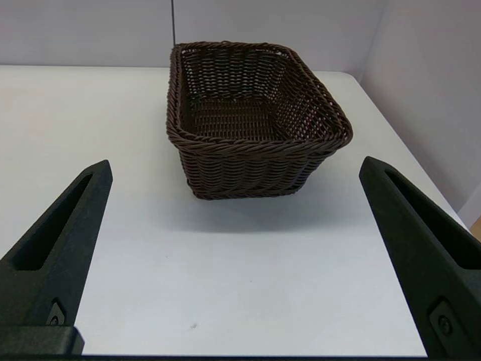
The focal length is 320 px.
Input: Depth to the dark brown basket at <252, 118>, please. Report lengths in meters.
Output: 0.535 m.
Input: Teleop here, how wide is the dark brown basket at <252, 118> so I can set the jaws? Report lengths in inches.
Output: 7.8 in.
